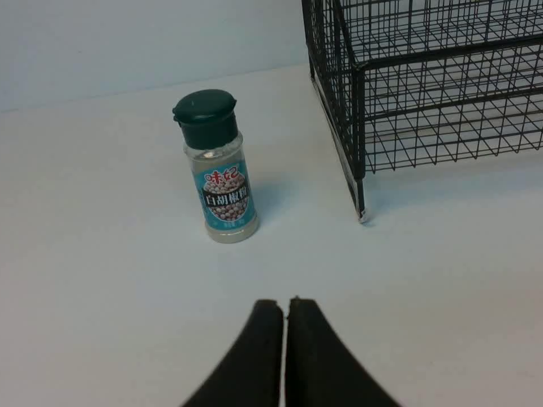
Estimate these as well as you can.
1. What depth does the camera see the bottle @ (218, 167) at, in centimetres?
It's 32.1 centimetres away.
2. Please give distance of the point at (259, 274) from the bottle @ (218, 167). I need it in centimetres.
It comes to 7.6 centimetres.
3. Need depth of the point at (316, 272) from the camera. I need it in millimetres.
I'd estimate 330 millimetres.
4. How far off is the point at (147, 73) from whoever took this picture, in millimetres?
Somewhere near 566 millimetres.
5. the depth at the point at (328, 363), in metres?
About 0.084 metres from the camera.
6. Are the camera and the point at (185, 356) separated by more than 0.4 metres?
nope
